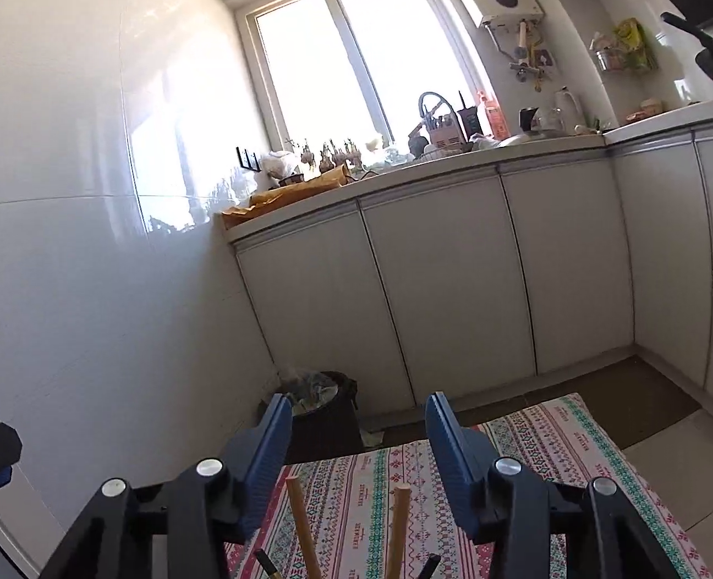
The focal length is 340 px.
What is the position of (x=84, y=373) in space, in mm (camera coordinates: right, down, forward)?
(-418, 117, 384)

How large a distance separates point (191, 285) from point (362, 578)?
0.694 m

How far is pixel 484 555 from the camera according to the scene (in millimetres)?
250

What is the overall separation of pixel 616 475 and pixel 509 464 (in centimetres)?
37.3

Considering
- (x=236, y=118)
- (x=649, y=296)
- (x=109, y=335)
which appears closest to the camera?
(x=109, y=335)

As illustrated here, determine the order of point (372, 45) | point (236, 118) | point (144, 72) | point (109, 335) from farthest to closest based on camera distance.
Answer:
point (372, 45) > point (236, 118) > point (144, 72) > point (109, 335)

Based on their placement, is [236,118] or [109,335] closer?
[109,335]

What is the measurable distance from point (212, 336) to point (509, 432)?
674 millimetres

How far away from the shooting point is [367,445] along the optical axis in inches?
39.04

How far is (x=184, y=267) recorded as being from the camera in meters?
0.728

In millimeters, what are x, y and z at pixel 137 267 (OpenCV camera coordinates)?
(-432, -52, 571)

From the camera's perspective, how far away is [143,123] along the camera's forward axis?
0.644 m

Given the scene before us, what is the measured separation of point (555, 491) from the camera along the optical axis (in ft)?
0.213

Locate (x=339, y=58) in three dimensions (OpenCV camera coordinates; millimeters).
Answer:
(-88, -1193, 1447)

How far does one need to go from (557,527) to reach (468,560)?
0.298 meters

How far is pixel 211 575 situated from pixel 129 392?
1.878 ft

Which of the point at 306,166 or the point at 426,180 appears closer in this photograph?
the point at 426,180

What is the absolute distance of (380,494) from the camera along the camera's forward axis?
15.41 inches

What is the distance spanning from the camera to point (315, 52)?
4.779ft

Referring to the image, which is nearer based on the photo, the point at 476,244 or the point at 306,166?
the point at 476,244

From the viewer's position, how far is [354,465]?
1.539 feet

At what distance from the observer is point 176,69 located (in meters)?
0.814

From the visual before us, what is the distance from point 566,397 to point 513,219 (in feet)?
1.811
